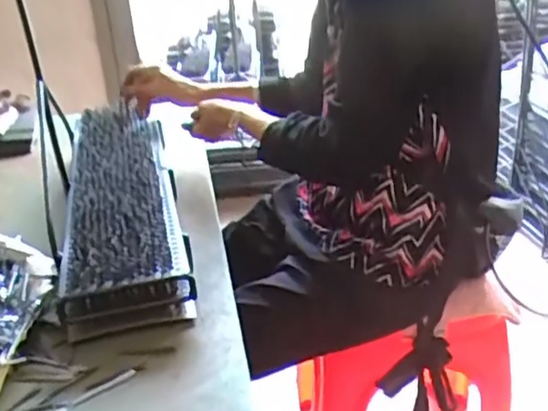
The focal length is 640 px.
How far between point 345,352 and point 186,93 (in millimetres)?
547

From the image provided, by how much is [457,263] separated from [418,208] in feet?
0.398

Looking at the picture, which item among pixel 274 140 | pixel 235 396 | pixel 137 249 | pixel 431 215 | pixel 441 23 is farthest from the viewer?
pixel 274 140

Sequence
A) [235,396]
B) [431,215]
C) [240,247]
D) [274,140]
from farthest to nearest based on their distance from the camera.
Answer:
1. [240,247]
2. [274,140]
3. [431,215]
4. [235,396]

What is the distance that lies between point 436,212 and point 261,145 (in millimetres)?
294

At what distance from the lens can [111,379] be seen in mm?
694

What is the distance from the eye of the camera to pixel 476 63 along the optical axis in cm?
78.3

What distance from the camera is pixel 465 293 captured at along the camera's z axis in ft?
3.134

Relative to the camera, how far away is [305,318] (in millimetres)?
912

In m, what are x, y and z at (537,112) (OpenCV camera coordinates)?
(0.850, -0.302, 2.047)

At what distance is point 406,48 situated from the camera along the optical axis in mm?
717

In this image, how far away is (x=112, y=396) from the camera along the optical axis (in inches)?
26.07

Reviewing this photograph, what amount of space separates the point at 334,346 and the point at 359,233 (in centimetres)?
17.3

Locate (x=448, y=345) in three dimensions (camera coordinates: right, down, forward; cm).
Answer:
(27.0, 21.7, 98.6)

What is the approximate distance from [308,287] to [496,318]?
0.308 metres

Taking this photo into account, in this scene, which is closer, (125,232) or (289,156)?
(125,232)

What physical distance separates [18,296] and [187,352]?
0.236 meters

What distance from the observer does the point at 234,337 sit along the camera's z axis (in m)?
0.746

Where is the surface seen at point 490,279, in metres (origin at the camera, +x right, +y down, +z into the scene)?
(0.328, 0.112, 0.966)

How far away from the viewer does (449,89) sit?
0.848m

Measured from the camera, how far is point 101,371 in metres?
0.702

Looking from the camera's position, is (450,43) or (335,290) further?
(335,290)

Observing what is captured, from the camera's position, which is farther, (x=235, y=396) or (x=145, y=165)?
(x=145, y=165)
